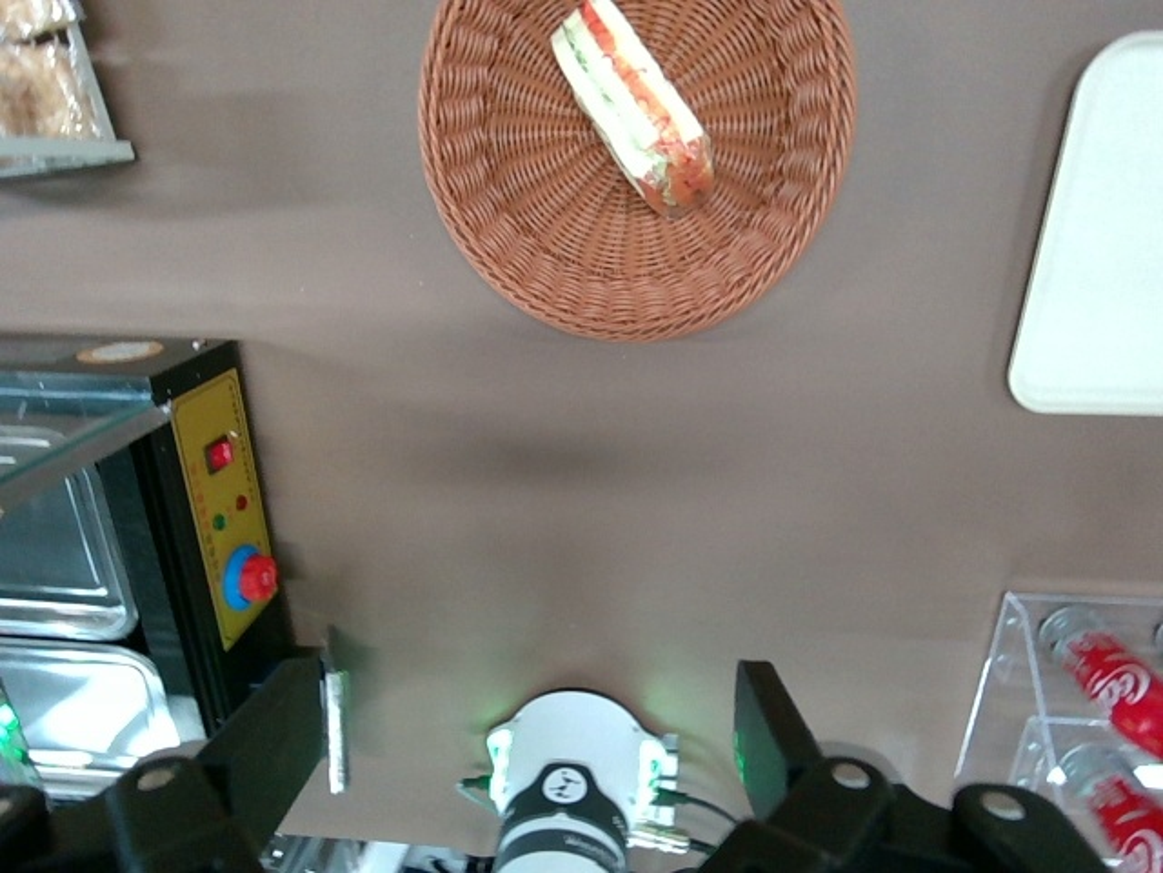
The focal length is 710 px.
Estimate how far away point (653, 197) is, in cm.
49.2
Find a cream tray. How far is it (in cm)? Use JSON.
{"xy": [1100, 239], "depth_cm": 51.7}
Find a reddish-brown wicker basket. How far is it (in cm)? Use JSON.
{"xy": [547, 239], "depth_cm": 54.9}
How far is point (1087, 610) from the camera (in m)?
0.632
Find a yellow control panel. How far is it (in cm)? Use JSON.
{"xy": [220, 511], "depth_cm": 61.3}
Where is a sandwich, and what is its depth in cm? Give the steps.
Pixel: (635, 100)
Edges: (596, 130), (669, 82)
Apparent span = √((669 - 596)² + (130 - 82)²) = 87 px
Real span ≈ 5.4 cm
Distance from the camera = focal length × real span / apparent span = 710 × 5.4 / 87 = 44.1 cm
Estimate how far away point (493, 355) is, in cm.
60.2
